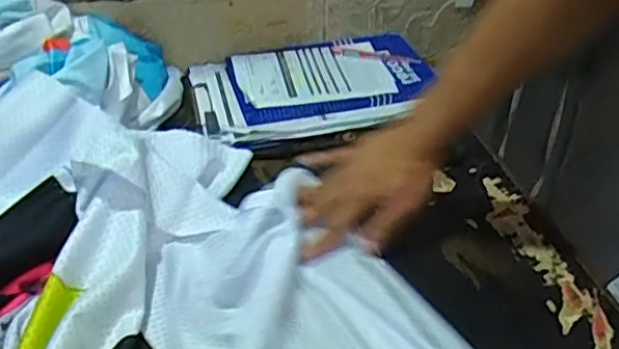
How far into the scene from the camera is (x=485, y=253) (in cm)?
64.2

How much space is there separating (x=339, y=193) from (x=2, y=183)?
35.8 cm

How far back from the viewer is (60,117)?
694 millimetres

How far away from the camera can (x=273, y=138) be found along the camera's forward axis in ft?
2.643

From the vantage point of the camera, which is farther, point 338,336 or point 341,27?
point 341,27

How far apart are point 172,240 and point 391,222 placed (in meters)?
0.230

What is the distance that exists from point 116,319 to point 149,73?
0.416 metres

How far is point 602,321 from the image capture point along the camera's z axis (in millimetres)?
568

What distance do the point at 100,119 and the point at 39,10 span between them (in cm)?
20.4

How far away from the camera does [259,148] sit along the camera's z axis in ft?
2.590

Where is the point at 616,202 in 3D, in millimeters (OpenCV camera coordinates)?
(625, 56, 1268)

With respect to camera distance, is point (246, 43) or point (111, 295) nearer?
point (111, 295)

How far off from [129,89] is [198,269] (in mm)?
278

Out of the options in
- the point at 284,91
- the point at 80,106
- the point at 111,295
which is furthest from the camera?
the point at 284,91

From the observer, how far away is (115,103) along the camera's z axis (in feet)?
2.456

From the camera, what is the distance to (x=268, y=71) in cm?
90.9

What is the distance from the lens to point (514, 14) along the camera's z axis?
0.573 m

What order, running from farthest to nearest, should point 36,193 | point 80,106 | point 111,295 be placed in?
point 80,106 > point 36,193 > point 111,295

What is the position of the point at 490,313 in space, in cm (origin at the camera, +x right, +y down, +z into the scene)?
(16.9, 12.9, 57.9)

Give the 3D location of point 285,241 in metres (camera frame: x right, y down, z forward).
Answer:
(-0.024, 0.067, 0.618)

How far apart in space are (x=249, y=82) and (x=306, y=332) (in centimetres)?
44.2

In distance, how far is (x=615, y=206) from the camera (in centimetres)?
127.5
